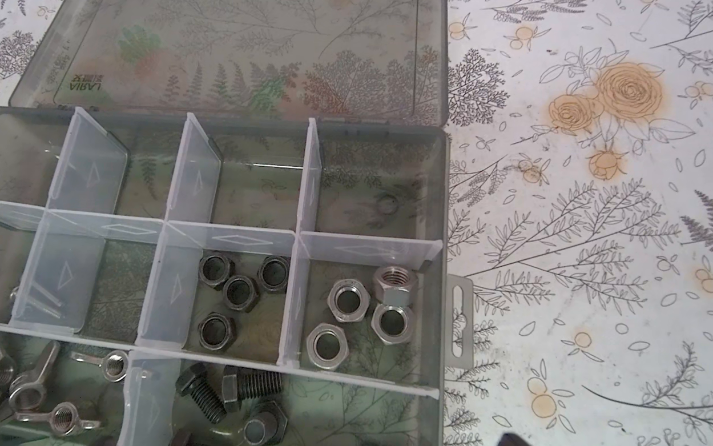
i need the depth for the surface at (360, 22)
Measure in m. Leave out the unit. 0.312
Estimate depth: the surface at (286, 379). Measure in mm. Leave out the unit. 225
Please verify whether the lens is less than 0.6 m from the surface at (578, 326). Yes
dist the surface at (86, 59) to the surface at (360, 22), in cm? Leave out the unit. 22.5
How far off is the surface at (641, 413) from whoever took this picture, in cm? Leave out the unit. 22.5
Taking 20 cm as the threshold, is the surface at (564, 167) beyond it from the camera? Yes
